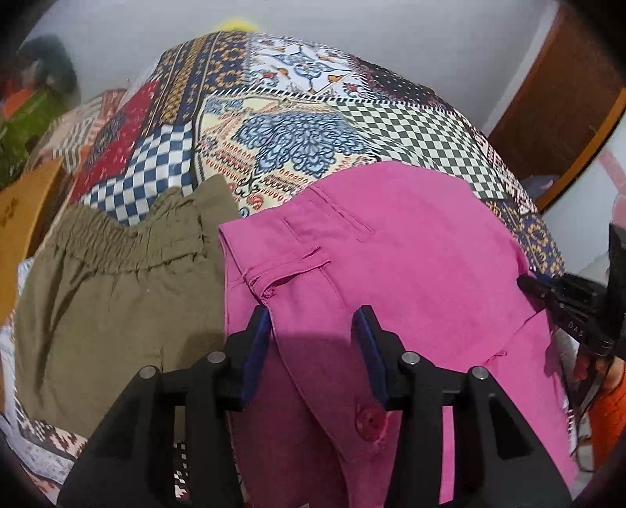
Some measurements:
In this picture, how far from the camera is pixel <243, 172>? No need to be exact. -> 8 inches
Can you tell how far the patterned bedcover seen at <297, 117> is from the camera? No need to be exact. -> 9 inches
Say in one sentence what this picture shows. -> A black two-fingered gripper is held over a pink garment that lies beside an olive-green one on a patchwork-patterned cover.
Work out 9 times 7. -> 63
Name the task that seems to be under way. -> Handling clothes, possibly folding them
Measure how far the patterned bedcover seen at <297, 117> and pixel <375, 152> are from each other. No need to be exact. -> 4 inches
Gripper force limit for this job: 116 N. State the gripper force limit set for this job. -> 116 N
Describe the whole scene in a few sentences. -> A pink garment with a button and an olive-green garment with a gathered waistband lie on a cover with a mixed patchwork print. Two black gripper fingers reach in from the bottom, and another black device is at the right edge near a hand and an orange sleeve. Behind them are a pale wall and a brown door-like panel.
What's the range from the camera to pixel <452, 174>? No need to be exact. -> 11 inches
